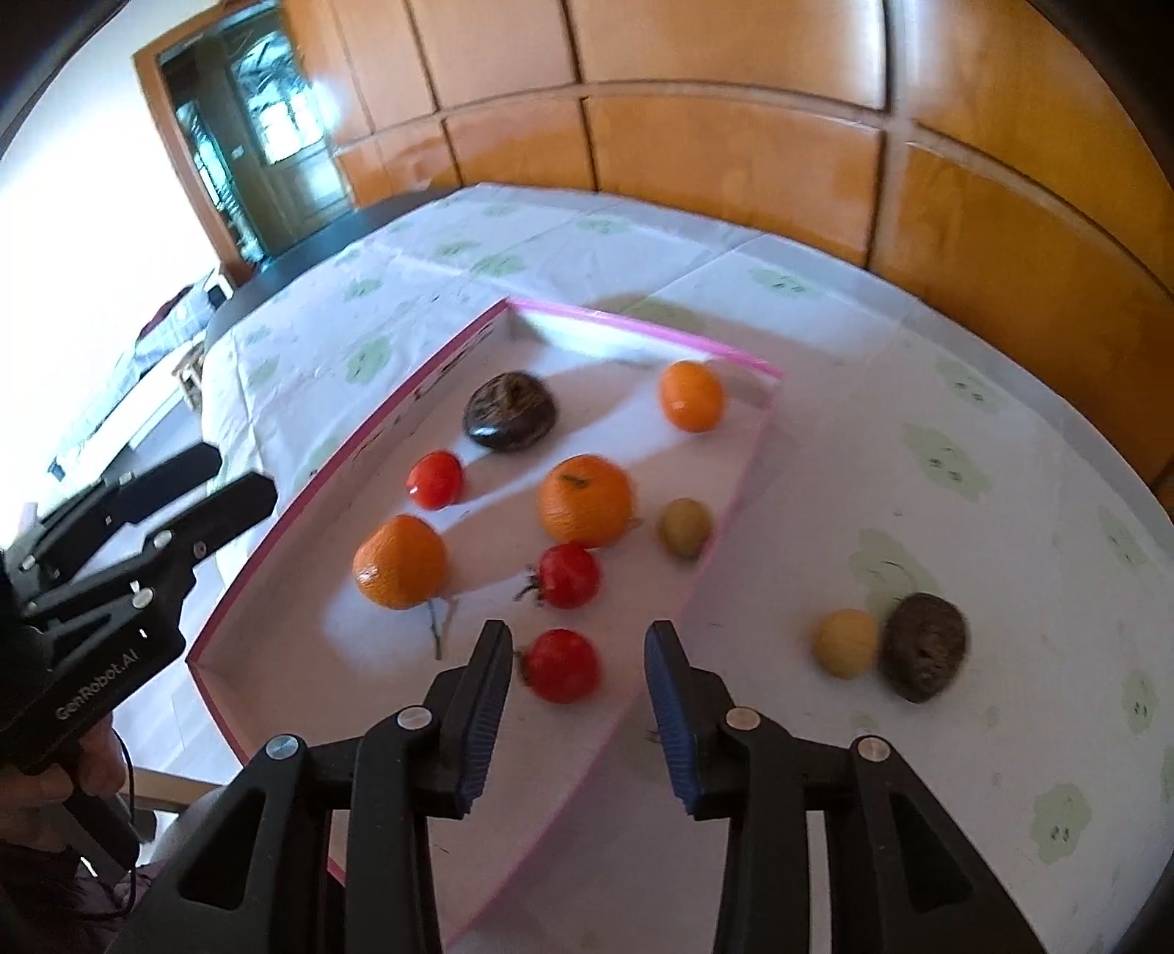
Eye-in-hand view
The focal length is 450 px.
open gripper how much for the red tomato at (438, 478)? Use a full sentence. A gripper closing on the red tomato at (438, 478) needs an opening of about 29 mm.
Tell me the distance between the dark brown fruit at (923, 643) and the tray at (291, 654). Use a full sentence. The distance from the dark brown fruit at (923, 643) to the tray at (291, 654) is 285 mm.
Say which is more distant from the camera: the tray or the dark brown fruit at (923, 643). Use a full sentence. From the camera's viewpoint, the farther of the tray and the dark brown fruit at (923, 643) is the tray.
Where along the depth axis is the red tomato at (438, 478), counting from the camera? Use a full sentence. In camera coordinates, the red tomato at (438, 478) has a depth of 205 mm.
